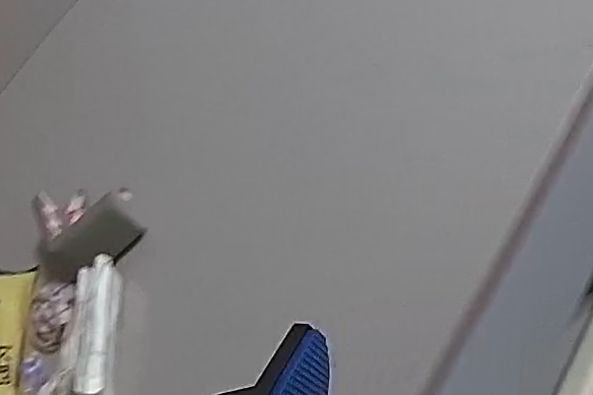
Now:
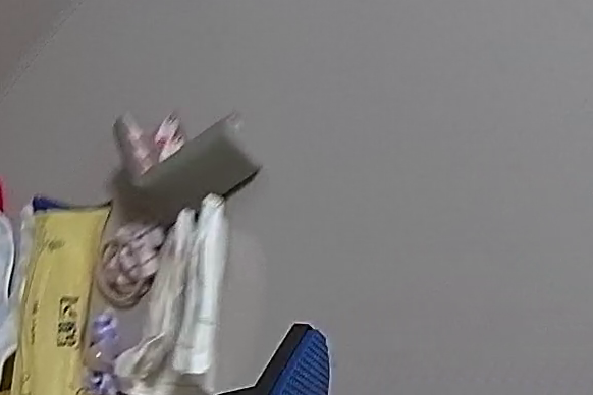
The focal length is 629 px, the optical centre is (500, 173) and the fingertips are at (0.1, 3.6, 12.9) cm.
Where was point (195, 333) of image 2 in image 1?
[89, 363]
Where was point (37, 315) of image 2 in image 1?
out of view
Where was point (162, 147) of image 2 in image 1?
[71, 217]
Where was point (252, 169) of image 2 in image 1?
[137, 232]
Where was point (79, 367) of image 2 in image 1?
out of view
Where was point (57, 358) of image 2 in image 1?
out of view
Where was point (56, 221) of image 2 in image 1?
out of view
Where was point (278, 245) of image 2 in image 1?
[158, 293]
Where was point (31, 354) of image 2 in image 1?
out of view
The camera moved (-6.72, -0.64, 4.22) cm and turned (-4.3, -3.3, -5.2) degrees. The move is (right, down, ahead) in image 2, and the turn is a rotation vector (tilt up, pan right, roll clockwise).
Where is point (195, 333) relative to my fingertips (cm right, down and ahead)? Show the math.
Same point in image 1: (89, 363)
Lens distortion: too large to triangulate
Estimated depth ≈ 20.1 cm
Right of the camera ≈ -10.9 cm
Down from the camera ≈ 5.7 cm
Offset = (right, down, depth) - fingertips = (-10.9, 5.7, 20.1) - (0.1, 3.6, 12.9) = (-11.0, 2.1, 7.2) cm
Between the fingers? no
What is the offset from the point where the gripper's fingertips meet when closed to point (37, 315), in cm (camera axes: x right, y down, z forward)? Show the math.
Same point in image 1: out of view, so can't triangulate
Estimated depth ≈ 22.6 cm
Right of the camera ≈ -21.4 cm
Down from the camera ≈ 6.5 cm
Offset = (right, down, depth) - fingertips = (-21.4, 6.5, 22.6) - (0.1, 3.6, 12.9) = (-21.5, 2.9, 9.7) cm
Between the fingers? no
